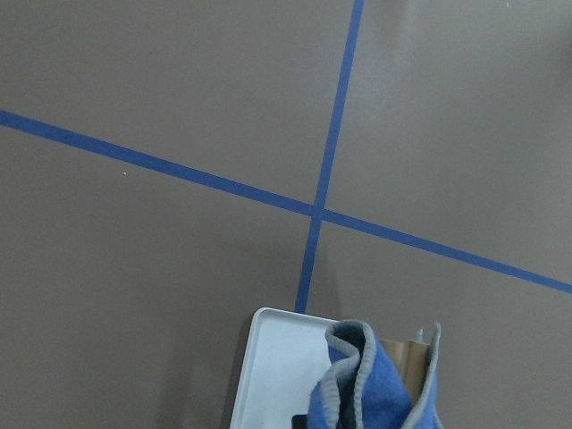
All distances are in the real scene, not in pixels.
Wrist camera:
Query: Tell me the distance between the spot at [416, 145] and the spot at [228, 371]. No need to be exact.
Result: Approximately 11 inches.
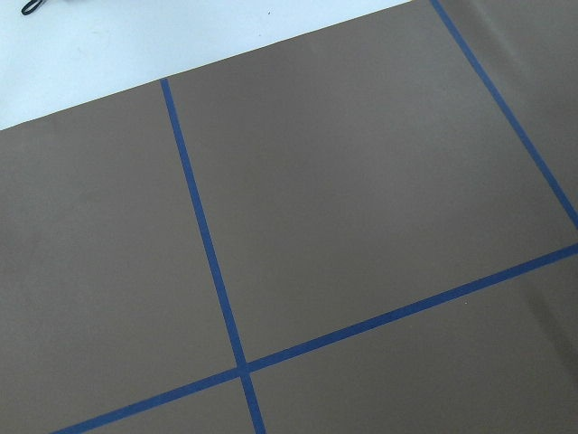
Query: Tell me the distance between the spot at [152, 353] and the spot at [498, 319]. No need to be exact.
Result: Approximately 14 inches.
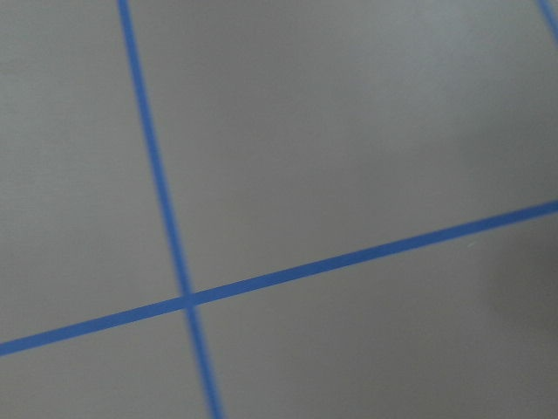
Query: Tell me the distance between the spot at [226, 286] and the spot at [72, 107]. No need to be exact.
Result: Approximately 9 inches.
